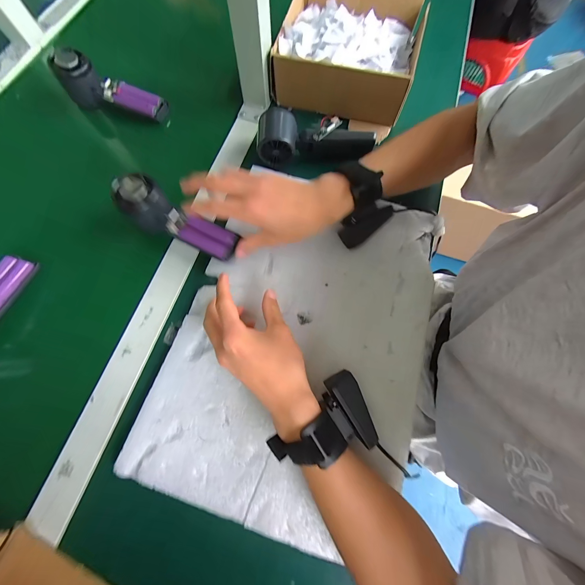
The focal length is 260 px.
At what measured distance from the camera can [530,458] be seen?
18.9 cm

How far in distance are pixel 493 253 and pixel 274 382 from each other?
0.295m

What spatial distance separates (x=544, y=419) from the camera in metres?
0.175

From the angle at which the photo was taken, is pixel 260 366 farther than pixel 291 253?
No

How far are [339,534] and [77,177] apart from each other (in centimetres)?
71.1

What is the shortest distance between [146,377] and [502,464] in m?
0.351

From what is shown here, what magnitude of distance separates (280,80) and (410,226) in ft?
0.956

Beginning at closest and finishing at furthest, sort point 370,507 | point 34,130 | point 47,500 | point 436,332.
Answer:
point 370,507 < point 47,500 < point 436,332 < point 34,130

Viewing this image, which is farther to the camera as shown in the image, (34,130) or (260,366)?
(34,130)

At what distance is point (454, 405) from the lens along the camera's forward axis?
276 mm

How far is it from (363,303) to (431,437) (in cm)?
23.0

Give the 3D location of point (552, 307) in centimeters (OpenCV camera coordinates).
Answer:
(19.6, 1.1, 19.4)

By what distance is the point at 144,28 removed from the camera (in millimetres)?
775

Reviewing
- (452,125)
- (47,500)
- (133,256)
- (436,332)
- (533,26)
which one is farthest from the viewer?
(533,26)

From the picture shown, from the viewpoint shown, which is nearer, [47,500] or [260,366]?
[260,366]

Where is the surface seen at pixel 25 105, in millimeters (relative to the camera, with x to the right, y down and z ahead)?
(-458, -320, 442)

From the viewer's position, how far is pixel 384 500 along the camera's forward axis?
215 millimetres

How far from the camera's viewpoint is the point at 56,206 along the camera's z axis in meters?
0.527

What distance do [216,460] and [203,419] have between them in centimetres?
4.2

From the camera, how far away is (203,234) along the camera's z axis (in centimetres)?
31.8

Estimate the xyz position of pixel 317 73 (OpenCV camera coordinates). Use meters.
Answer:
(0.035, -0.306, 0.360)

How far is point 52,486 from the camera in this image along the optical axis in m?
0.260

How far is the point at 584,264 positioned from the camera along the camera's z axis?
7.02 inches
